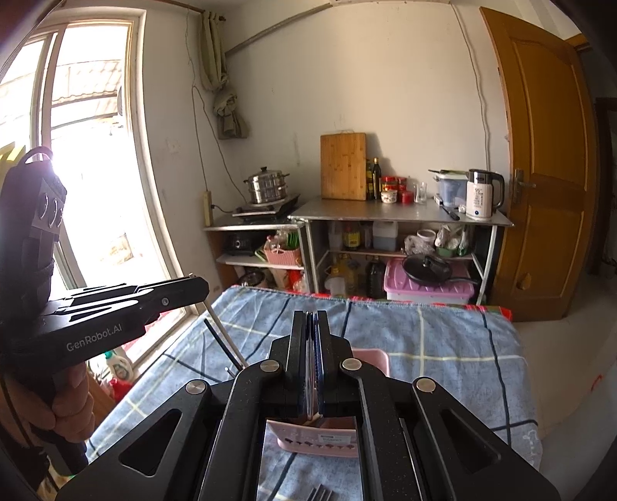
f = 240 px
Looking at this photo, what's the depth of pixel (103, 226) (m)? About 2.584 metres.
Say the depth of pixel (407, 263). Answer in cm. About 128.1 centimetres.
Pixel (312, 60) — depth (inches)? About 47.3 inches.
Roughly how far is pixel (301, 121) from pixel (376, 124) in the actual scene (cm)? About 51.1 centimetres.
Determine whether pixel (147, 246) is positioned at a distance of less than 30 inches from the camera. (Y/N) N.
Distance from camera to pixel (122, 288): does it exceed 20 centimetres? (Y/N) N.
